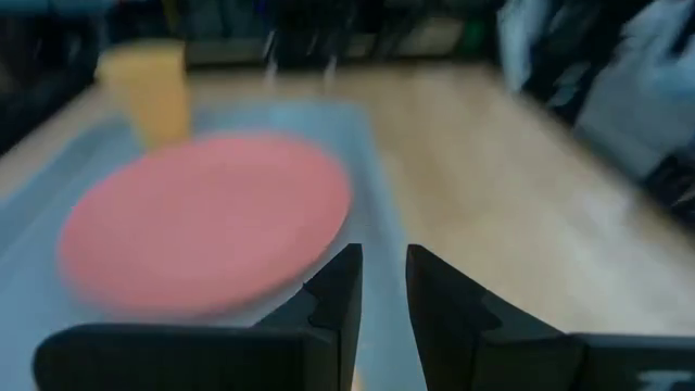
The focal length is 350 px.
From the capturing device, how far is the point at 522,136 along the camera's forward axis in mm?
486

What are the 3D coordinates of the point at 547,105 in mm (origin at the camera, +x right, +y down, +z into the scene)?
(310, -146, 549)

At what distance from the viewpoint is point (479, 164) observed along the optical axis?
1.414 feet

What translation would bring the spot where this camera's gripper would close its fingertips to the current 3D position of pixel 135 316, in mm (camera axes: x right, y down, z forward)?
(-152, 59, 120)

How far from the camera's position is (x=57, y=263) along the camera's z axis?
0.286 metres

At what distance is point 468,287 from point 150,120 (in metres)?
0.404

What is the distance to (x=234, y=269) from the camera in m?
0.276

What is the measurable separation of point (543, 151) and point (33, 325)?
54.0 centimetres

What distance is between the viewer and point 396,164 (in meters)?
0.425

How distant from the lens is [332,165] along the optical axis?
37.8 centimetres

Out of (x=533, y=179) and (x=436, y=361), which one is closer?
(x=436, y=361)

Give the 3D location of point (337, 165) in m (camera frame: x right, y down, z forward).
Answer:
(-0.014, -0.036, 0.377)

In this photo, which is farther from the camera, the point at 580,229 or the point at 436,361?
the point at 580,229

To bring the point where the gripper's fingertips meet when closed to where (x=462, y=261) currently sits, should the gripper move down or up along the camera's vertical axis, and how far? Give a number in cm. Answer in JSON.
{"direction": "down", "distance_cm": 3.5}

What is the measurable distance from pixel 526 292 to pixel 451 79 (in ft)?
1.602

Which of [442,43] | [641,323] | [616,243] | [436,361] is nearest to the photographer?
[436,361]

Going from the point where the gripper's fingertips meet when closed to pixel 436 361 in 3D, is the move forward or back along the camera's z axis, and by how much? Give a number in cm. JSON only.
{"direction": "back", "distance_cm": 3.2}

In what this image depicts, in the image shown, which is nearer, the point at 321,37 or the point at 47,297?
the point at 47,297

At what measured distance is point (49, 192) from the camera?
34.7 cm

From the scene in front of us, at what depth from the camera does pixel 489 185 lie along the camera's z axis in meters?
0.397

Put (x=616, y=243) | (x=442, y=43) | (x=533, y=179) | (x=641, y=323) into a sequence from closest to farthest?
(x=641, y=323) < (x=616, y=243) < (x=533, y=179) < (x=442, y=43)

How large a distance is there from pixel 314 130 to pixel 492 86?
361 mm

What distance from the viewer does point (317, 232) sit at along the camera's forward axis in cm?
30.0

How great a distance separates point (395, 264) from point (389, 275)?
10 mm

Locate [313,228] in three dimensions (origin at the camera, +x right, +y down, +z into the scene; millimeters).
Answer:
(-32, 26, 307)

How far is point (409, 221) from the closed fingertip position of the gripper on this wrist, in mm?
241

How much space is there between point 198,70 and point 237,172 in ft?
1.187
